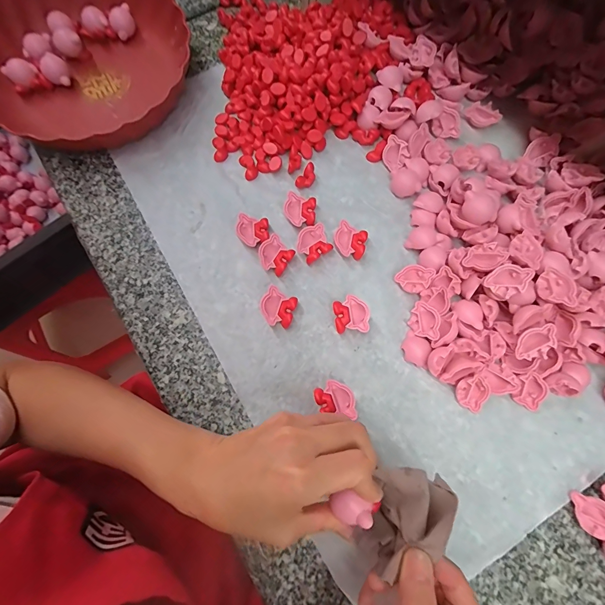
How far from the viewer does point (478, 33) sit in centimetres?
36.4

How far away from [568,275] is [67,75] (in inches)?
23.16

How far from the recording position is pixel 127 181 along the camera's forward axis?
0.373 meters

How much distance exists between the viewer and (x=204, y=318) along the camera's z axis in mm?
327

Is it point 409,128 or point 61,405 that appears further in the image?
point 409,128

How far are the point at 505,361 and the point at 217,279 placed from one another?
292mm

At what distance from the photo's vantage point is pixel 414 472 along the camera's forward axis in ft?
0.764

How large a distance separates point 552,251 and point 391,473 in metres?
0.242

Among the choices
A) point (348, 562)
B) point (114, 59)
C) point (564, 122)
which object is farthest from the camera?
point (114, 59)

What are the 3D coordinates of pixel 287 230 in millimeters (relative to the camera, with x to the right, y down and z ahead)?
(-16, -78, 356)

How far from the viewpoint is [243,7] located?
432mm

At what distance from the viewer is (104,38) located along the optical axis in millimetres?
417

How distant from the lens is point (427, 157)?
0.355 metres

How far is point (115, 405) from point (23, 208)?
0.571 meters

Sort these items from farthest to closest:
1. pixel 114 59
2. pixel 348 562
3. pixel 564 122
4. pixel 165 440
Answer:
pixel 114 59, pixel 564 122, pixel 348 562, pixel 165 440

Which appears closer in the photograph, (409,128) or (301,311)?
(301,311)

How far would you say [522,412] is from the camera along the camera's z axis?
29.8 centimetres

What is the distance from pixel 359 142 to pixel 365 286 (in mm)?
174

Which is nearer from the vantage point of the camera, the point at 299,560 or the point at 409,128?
the point at 299,560

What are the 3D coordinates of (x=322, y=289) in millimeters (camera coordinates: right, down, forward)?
(21, -14, 335)

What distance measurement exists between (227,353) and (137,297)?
11.1 cm

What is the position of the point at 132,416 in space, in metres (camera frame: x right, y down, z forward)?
(-0.126, 0.085, 0.242)

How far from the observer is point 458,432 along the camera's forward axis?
29.7cm
